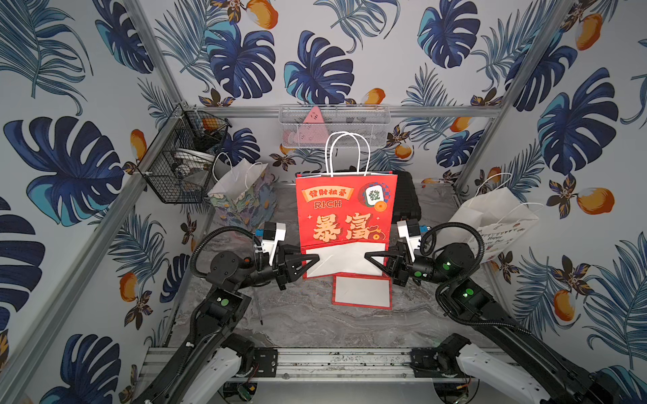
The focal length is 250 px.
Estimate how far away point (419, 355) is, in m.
0.771
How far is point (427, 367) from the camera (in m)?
0.748
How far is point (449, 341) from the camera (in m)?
0.686
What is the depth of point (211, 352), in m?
0.499
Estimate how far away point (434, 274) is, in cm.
57.1
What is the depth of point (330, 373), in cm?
75.1
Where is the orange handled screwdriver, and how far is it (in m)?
(255, 292), 0.906 m
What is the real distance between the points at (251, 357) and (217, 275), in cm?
32.3
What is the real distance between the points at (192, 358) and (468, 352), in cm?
64.6
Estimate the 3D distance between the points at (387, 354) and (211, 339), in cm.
55.2
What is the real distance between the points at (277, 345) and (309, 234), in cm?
45.5
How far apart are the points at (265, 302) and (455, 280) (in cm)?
62.0
